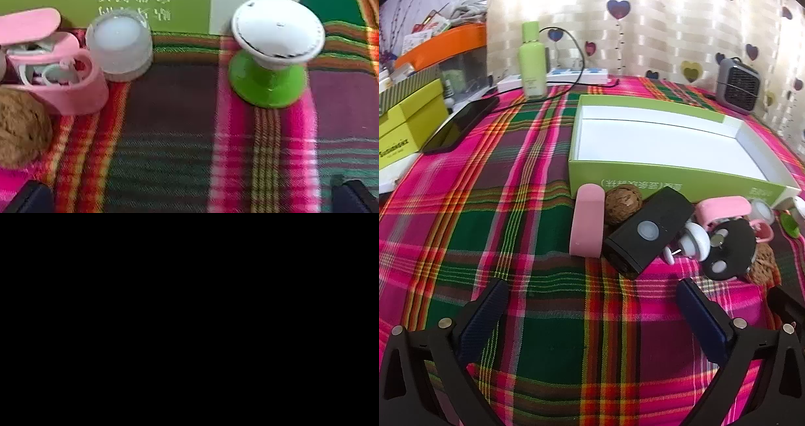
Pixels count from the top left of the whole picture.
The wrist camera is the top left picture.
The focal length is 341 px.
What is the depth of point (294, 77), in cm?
13.6
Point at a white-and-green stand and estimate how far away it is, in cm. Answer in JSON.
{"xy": [272, 55], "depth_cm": 11.1}
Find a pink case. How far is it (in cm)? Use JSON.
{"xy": [52, 66], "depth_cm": 12.9}
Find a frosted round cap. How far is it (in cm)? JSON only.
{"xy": [120, 44], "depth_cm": 13.3}
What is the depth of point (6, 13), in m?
0.16
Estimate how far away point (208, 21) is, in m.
0.15
